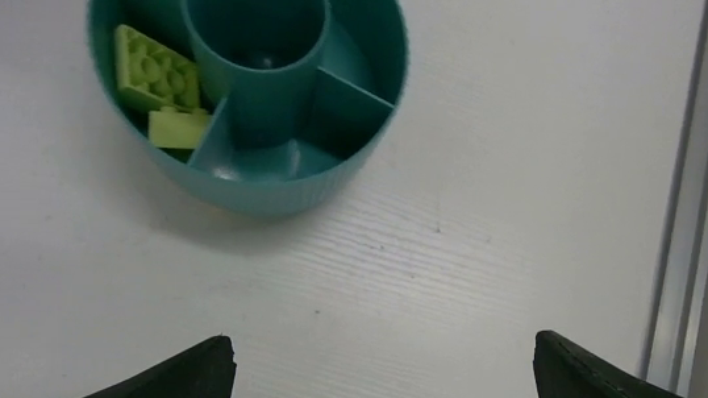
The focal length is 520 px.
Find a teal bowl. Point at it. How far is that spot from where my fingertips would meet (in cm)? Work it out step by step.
Where the fingertips would meet: at (383, 345), depth ≈ 14.9 cm
Teal bowl: at (295, 42), depth ≈ 28.0 cm
Ahead = object depth - fingertip depth = 28.0 - 14.9 = 13.1 cm
Right of the fingertips ≈ -5.2 cm
Down from the fingertips ≈ -14.6 cm
Straight-line distance = √(ahead² + right² + down²) = √(13.1² + (-5.2)² + (-14.6)²) = 20.3 cm
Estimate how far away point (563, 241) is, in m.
0.383
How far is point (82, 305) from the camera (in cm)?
29.8
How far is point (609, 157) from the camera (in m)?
0.401
